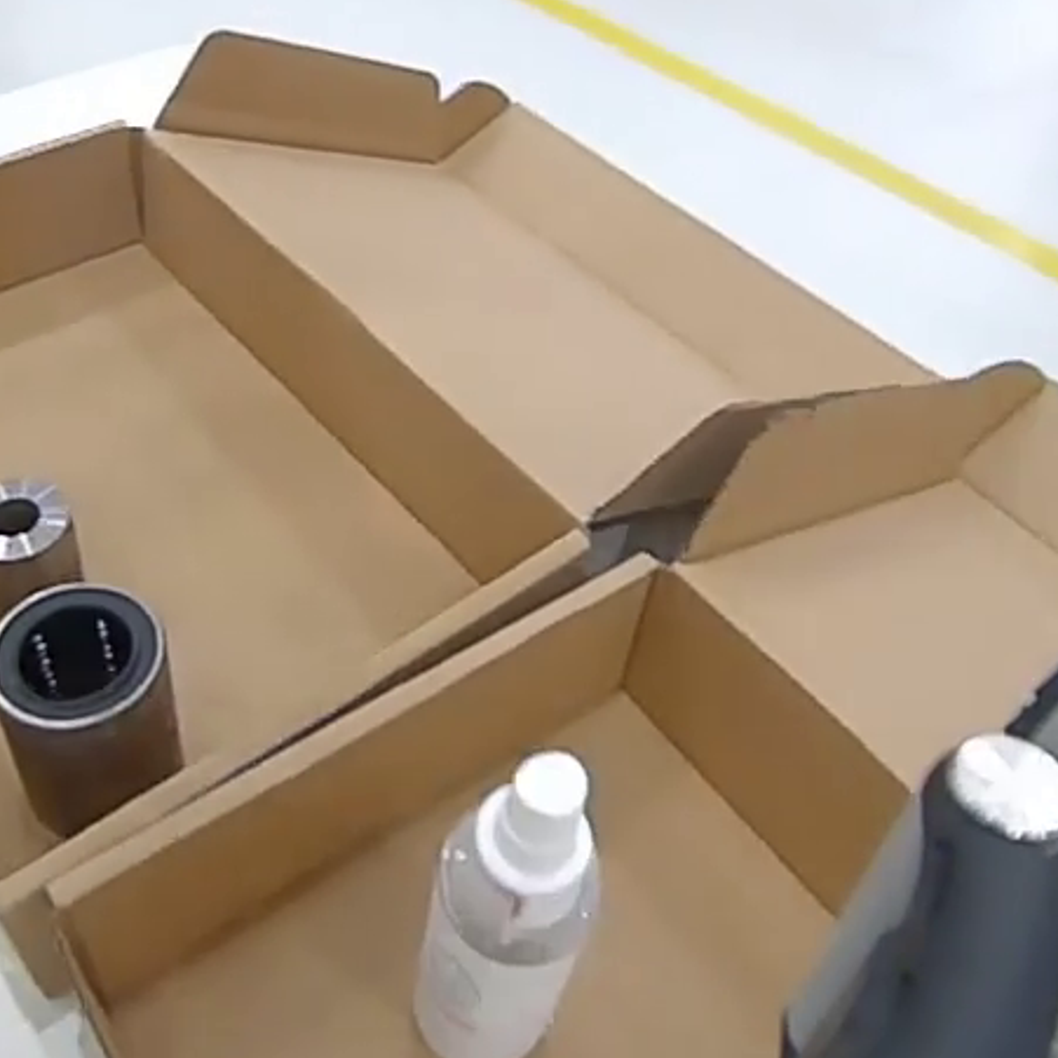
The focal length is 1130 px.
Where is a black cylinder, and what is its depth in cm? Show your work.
Pixel: (78, 707)
Edge pixels: (4, 733), (169, 672)
Size in the image = √((169 - 4)² + (733 - 672)²) = 176 px
Actual size ≈ 4.7 cm
Depth = focal length · actual size / size in the image = 1130 · 4.7 / 176 = 30.2 cm
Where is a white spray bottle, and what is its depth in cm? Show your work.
Pixel: (503, 916)
Edge pixels: (429, 895), (592, 929)
Size in the image = √((592 - 429)² + (929 - 895)²) = 167 px
Actual size ≈ 3.9 cm
Depth = focal length · actual size / size in the image = 1130 · 3.9 / 167 = 26.4 cm
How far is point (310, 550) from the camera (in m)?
0.44
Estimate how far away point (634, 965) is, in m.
0.34
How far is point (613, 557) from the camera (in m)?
0.38
